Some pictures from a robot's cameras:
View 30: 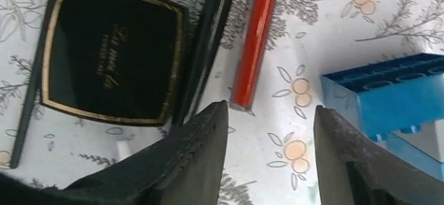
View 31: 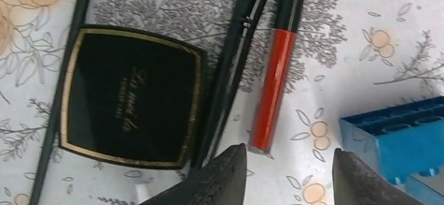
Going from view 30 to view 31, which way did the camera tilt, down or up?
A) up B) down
A
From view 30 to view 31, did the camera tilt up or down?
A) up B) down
A
